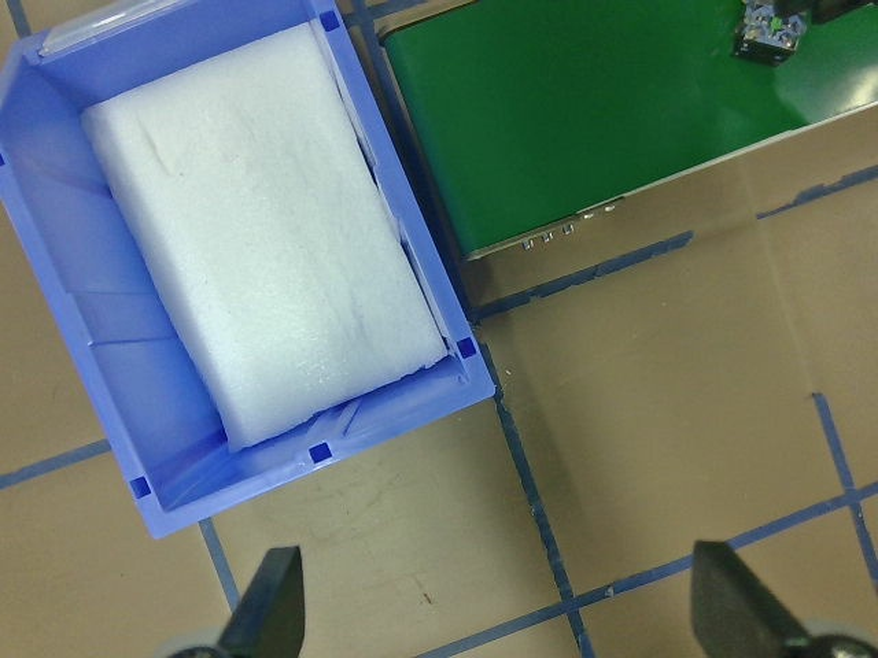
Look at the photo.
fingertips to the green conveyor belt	right: 5.8 centimetres, then up: 17.5 centimetres, then forward: 26.6 centimetres
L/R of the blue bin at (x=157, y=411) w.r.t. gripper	left
